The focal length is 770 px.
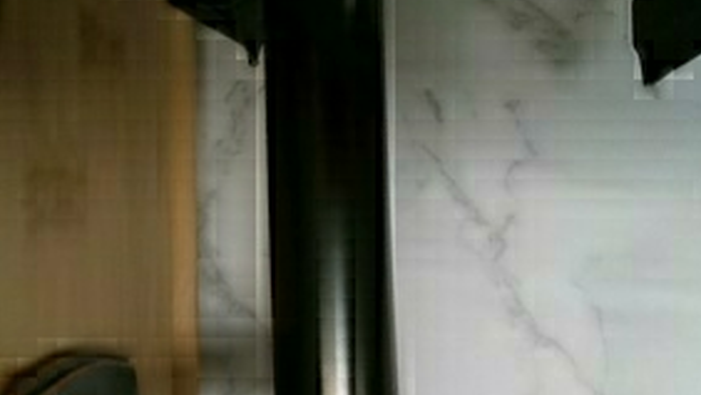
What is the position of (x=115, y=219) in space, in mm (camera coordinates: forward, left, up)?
(162, 50, -5)

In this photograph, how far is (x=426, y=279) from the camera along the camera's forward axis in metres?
0.216

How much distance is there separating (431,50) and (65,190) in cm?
11.8

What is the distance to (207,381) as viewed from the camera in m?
0.220

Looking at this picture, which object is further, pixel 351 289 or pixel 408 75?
pixel 408 75

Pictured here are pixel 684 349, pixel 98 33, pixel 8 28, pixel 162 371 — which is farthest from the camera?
pixel 684 349

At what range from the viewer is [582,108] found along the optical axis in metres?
0.215

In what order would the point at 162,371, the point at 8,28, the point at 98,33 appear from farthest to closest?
the point at 162,371 > the point at 98,33 > the point at 8,28

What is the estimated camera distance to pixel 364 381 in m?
0.125

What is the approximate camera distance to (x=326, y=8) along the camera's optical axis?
0.126m

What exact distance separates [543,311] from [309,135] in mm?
111

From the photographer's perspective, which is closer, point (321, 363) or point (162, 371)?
point (321, 363)

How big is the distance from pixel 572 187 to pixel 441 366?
0.061m

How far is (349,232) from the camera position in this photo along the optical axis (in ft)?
0.414

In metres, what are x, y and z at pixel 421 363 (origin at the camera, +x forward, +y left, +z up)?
(0.214, -0.020, -0.046)

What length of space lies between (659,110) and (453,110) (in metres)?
0.054

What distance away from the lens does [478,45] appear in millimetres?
220

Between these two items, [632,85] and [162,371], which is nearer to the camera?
[162,371]

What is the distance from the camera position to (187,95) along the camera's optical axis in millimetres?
215

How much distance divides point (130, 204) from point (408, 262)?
8.2 cm

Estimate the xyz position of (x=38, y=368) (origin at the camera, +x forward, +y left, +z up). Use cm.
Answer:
(12.7, 5.3, -2.9)

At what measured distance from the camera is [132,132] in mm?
174

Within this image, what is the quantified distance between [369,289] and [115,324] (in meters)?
0.063
